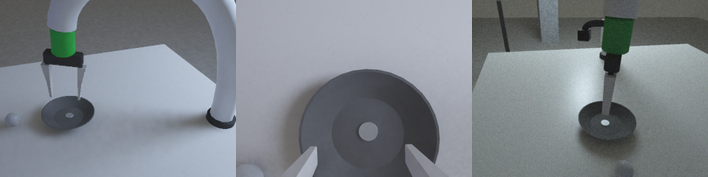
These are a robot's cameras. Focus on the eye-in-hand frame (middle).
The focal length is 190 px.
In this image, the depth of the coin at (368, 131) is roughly 23.4 centimeters.
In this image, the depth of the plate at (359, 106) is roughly 23.5 centimeters.
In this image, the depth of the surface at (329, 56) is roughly 23.7 centimeters.
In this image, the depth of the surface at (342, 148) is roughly 24.0 centimeters.
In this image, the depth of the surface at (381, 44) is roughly 23.2 centimeters.
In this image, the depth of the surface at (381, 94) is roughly 22.8 centimeters.
